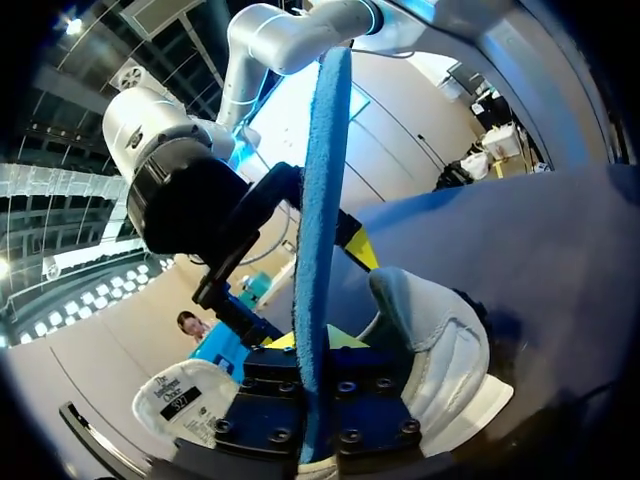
The distance between the lens and the surface at [351, 300] is 0.38 m.
The camera is separated from the surface at [301, 78] by 1.30 m.
Seen from the camera, of the surface at [216, 361] and the surface at [183, 296] the further one is the surface at [183, 296].
In camera coordinates, the surface at [421, 165] has a depth of 2.04 m.
In camera coordinates, the surface at [238, 75] has a depth of 0.33 m.
Measured from the camera, the surface at [165, 299] is 2.03 m away.
